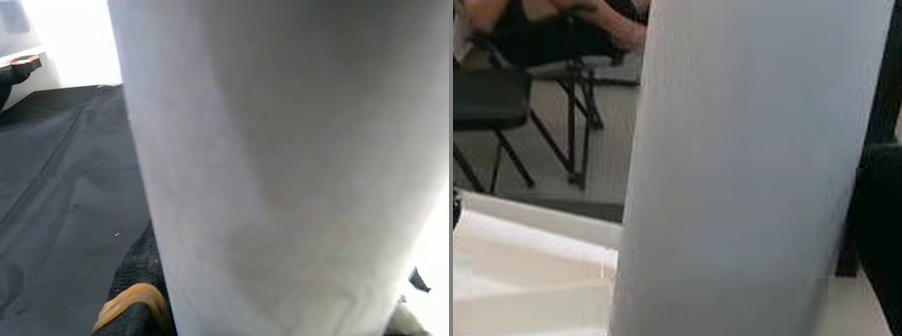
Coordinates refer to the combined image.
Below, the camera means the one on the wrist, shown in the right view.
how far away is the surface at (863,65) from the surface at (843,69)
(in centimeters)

0.3 centimeters

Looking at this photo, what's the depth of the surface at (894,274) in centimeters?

9.6 centimeters

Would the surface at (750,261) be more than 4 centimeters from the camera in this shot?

Yep

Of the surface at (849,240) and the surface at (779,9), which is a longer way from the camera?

The surface at (849,240)

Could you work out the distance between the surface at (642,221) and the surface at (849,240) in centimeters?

3.3 centimeters

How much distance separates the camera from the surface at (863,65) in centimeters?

8.3 centimeters

